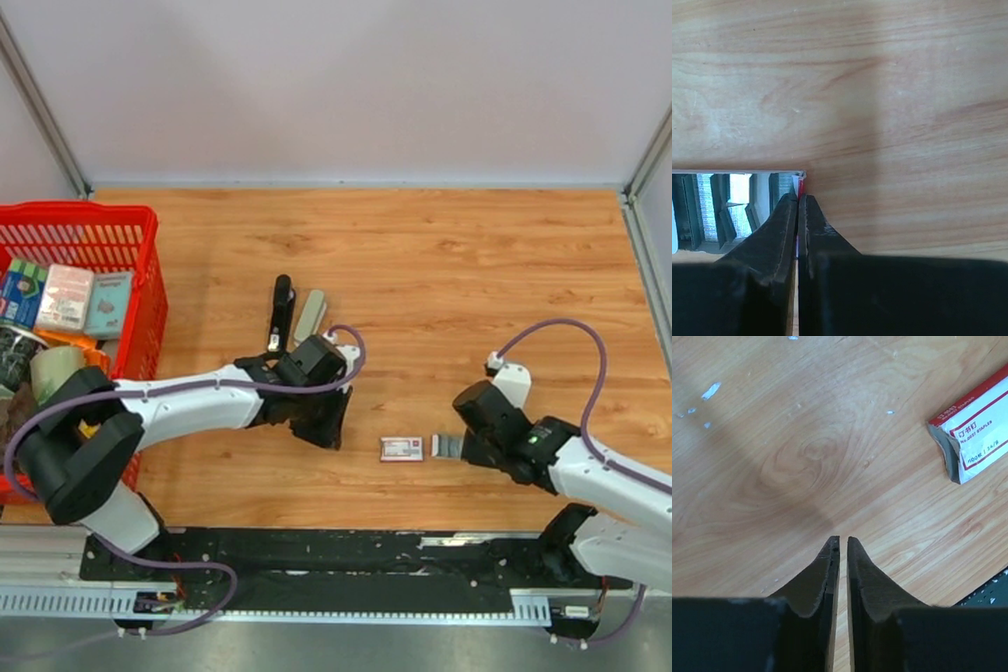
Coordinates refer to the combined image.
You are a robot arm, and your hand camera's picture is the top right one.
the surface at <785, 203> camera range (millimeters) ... 129
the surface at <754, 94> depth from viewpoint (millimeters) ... 137
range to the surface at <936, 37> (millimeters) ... 131
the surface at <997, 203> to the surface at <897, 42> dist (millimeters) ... 78
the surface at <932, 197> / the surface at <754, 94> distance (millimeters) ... 86
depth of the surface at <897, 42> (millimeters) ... 131
